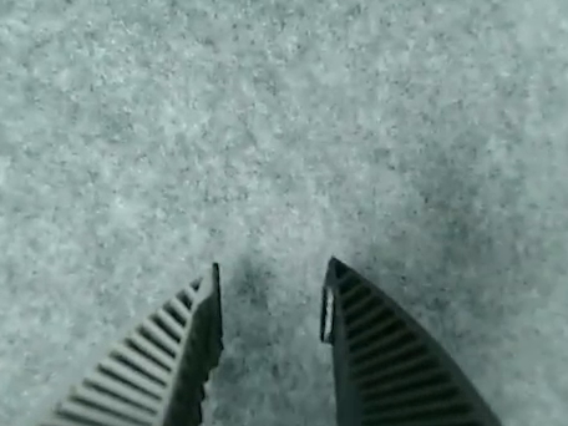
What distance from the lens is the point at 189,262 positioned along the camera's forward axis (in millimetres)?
131

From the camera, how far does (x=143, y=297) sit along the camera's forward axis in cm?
12.9

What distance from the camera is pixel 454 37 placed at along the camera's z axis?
143 mm

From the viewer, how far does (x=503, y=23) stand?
0.475ft

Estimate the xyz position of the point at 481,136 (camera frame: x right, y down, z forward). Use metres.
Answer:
(0.050, -0.019, 0.144)

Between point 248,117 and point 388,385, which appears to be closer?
point 388,385

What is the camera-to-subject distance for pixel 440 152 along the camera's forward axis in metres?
0.142

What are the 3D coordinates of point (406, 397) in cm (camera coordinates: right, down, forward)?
(1.9, 2.9, 8.8)

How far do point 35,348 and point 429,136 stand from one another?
10.4cm

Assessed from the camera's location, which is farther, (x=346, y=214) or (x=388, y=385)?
(x=346, y=214)

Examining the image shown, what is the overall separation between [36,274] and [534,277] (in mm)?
121

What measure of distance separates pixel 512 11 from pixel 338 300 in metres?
0.088

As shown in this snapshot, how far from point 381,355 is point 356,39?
0.078 metres

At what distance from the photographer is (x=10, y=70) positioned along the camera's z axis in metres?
0.123

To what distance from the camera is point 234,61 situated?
13.3 centimetres

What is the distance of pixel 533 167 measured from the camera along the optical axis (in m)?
0.146

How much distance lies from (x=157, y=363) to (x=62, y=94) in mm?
66

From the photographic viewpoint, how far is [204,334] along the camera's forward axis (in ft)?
0.360

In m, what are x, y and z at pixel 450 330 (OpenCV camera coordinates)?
(0.042, 0.029, 0.143)
